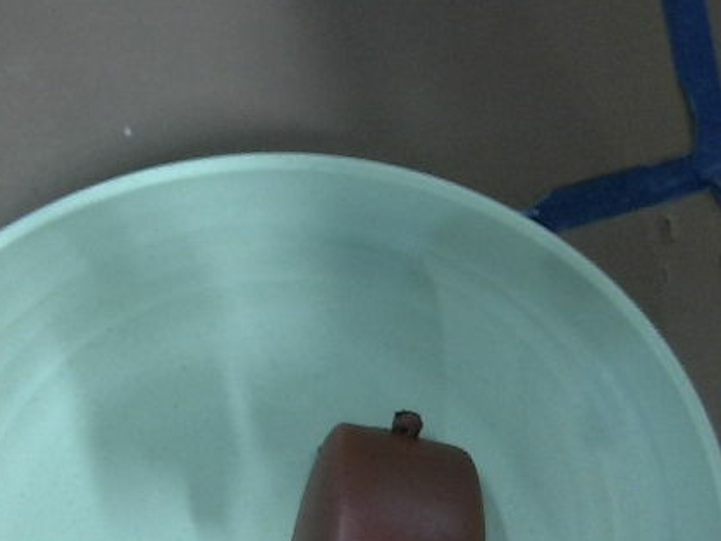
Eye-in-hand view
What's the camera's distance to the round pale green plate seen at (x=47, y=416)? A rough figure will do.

17 centimeters

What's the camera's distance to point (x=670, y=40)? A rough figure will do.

18 centimeters

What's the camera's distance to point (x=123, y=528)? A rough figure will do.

18 centimeters

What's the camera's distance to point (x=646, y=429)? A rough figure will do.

17 centimeters

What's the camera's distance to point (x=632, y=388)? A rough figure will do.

17 centimeters

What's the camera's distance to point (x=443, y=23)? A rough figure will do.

18 centimeters

